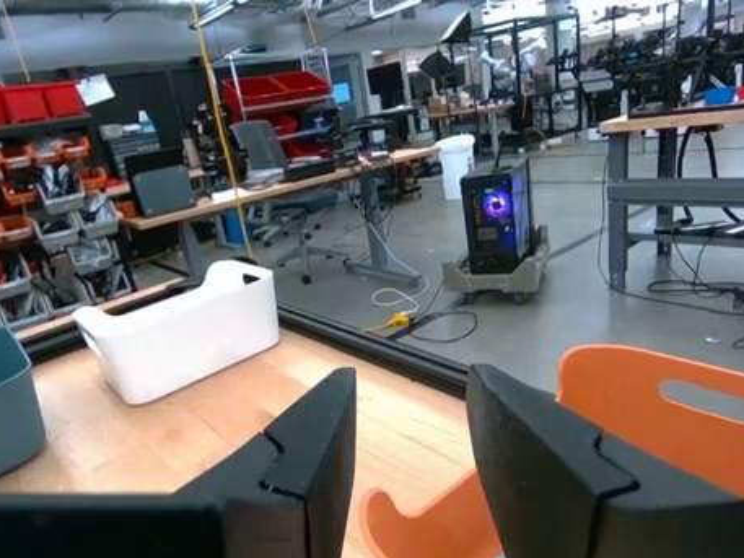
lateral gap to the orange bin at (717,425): right by 17.9cm
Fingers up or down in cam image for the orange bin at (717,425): down
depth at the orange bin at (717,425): 27.8cm
